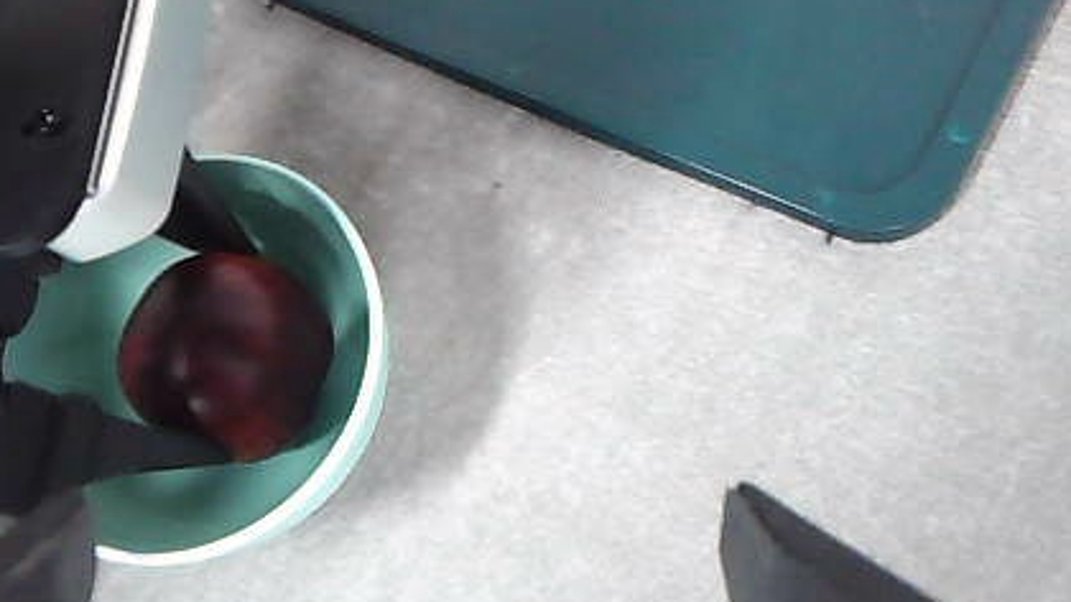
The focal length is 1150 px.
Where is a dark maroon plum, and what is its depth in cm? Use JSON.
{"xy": [225, 343], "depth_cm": 31.8}
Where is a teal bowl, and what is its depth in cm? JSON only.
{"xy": [169, 519], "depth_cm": 32.1}
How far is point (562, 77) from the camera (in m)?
0.383
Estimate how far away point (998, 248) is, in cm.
33.0
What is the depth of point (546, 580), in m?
0.329
